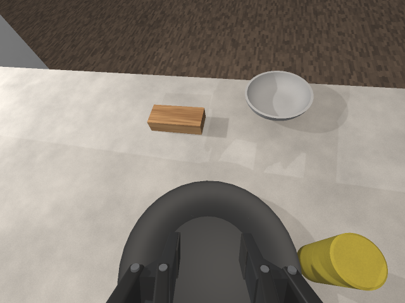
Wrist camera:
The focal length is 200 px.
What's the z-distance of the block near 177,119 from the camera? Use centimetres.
25.3 cm
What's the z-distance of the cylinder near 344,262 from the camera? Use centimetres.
11.5 cm
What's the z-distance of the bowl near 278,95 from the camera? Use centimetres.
27.2 cm
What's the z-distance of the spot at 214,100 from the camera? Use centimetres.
28.6 cm
